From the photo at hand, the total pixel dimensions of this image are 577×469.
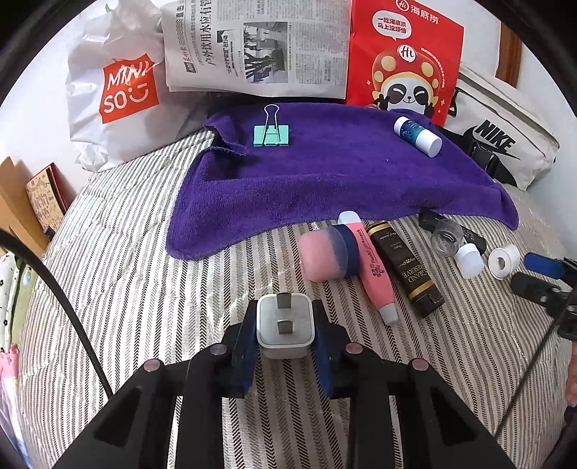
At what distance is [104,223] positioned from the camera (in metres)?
0.178

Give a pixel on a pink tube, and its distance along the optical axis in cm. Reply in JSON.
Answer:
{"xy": [373, 267], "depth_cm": 13.1}

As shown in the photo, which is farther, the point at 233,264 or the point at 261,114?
the point at 261,114

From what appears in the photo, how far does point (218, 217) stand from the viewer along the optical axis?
144mm

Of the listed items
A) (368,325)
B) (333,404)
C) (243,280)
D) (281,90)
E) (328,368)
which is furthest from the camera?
(281,90)

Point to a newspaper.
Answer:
(252, 47)

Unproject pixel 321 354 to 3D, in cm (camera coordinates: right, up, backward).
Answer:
(1.5, -4.1, -8.0)

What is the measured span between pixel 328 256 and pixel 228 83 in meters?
0.235

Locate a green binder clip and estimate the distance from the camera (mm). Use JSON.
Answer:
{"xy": [271, 135], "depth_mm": 235}

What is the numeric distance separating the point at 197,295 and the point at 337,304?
0.088 m

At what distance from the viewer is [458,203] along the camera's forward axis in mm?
168

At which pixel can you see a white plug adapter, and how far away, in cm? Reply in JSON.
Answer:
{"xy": [285, 330], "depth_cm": 8.9}

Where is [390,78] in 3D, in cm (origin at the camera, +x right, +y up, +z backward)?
(17.0, 27.6, -24.2)

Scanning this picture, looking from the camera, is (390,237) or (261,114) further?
(261,114)

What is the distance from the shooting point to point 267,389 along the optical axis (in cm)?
9.9

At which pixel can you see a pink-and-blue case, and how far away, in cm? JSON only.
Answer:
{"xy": [326, 256], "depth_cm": 13.2}

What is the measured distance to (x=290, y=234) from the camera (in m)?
0.163

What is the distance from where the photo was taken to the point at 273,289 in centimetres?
13.6

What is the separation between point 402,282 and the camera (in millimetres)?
131

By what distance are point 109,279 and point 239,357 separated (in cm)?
14.3

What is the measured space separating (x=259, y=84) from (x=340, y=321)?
29.5 cm

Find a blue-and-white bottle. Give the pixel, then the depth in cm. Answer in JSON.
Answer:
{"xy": [417, 136], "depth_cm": 24.4}

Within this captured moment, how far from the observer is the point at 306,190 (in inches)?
5.83
